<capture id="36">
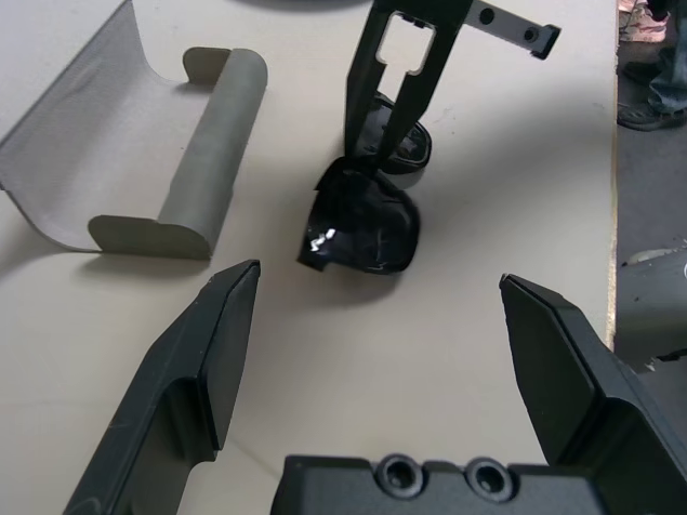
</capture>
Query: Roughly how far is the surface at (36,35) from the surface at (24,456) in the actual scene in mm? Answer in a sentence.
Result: The distance from the surface at (36,35) to the surface at (24,456) is 337 mm.
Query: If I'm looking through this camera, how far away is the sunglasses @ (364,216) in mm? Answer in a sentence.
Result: Seen from the camera, the sunglasses @ (364,216) lie at a depth of 214 mm.
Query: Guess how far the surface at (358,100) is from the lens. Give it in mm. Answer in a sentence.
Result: The surface at (358,100) appears at a camera distance of 218 mm.
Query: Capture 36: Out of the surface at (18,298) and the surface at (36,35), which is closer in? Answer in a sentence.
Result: Weighing the surface at (18,298) against the surface at (36,35) for camera distance, the nearer is the surface at (18,298).
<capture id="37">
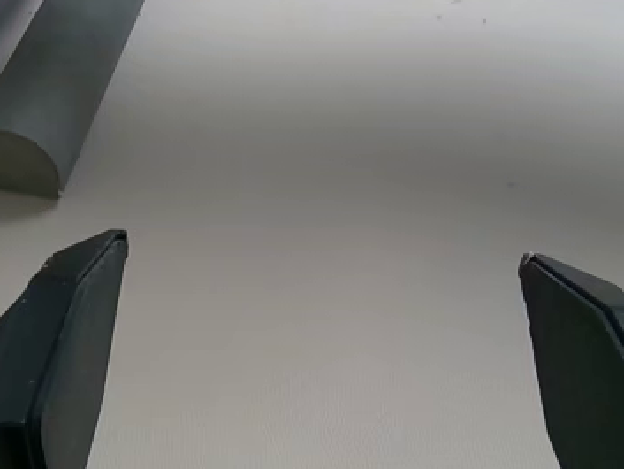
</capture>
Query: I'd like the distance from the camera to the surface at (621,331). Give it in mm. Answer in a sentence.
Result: The surface at (621,331) has a depth from the camera of 97 mm.
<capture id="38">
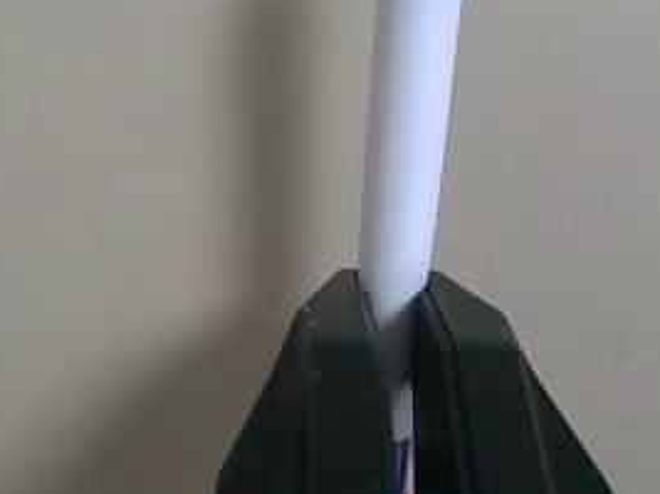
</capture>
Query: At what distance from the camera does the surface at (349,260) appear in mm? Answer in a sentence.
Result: From the viewpoint of this photo, the surface at (349,260) is 151 mm away.
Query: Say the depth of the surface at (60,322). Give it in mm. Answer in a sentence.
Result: The camera is separated from the surface at (60,322) by 149 mm.
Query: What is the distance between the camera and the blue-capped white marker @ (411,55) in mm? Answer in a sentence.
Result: The blue-capped white marker @ (411,55) appears at a camera distance of 108 mm.
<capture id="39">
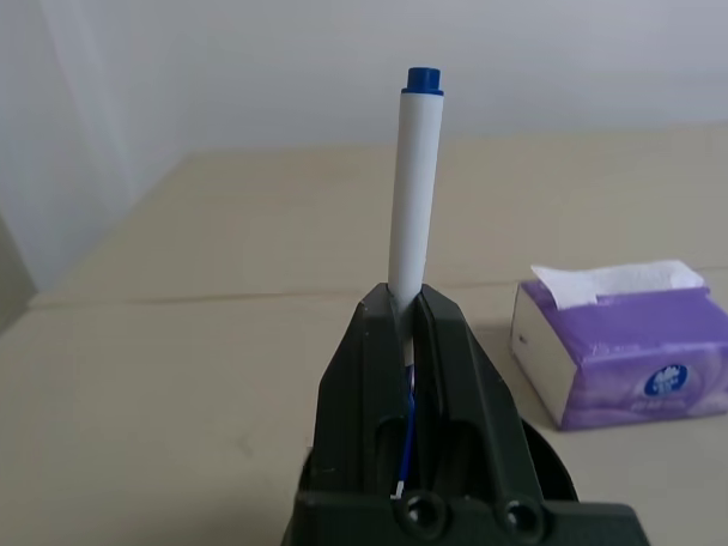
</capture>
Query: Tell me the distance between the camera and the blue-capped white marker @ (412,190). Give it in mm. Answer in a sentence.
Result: Relative to the camera, the blue-capped white marker @ (412,190) sits at a depth of 112 mm.
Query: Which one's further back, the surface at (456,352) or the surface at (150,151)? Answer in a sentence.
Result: Comparing how far the surface at (456,352) and the surface at (150,151) are from the camera, the farther is the surface at (150,151).
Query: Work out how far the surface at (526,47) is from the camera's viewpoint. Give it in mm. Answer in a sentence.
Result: The depth of the surface at (526,47) is 948 mm.
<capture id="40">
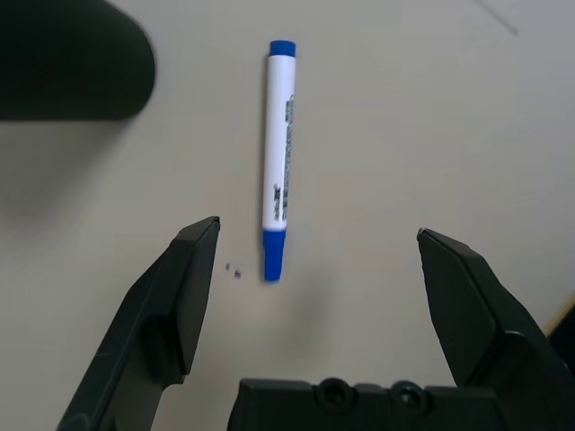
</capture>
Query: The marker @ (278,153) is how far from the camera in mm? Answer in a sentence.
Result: From where the picture was taken, the marker @ (278,153) is about 192 mm away.
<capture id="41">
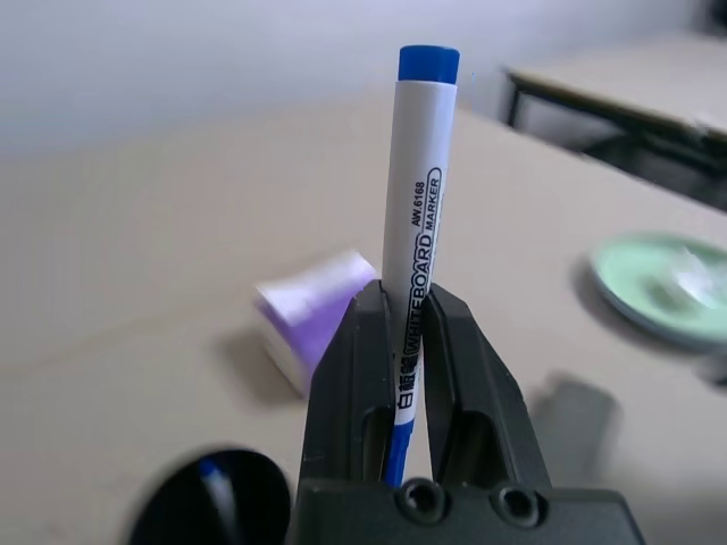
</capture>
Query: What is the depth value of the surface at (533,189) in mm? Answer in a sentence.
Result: Looking through the camera, the surface at (533,189) is about 749 mm away.
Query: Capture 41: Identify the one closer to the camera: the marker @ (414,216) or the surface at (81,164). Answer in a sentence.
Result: Between the marker @ (414,216) and the surface at (81,164), the lens is nearest to the marker @ (414,216).
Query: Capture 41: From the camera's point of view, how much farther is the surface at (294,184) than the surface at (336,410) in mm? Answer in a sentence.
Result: Depth-wise, the surface at (294,184) exceeds the surface at (336,410) by 648 mm.
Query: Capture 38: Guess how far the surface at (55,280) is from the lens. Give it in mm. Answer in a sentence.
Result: The surface at (55,280) sits 148 mm from the camera.
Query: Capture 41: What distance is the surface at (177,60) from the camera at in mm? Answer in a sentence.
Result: From the lens, the surface at (177,60) is about 936 mm away.
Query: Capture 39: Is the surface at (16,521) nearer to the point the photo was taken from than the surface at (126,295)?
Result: yes
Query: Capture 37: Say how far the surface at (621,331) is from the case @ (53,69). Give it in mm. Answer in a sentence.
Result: The surface at (621,331) and the case @ (53,69) are 168 mm apart.
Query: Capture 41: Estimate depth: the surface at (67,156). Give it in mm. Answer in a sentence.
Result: The camera sees the surface at (67,156) at a depth of 787 mm.
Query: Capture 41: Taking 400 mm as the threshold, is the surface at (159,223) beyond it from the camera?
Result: yes
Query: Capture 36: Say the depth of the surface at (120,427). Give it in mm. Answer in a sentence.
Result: The camera depth at the surface at (120,427) is 68 mm.
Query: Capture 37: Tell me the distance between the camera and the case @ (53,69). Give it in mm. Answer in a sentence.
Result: The picture puts the case @ (53,69) at a depth of 200 mm.
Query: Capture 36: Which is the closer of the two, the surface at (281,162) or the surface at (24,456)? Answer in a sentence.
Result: Looking at the surface at (281,162) and the surface at (24,456), the camera sits closer to the surface at (24,456).
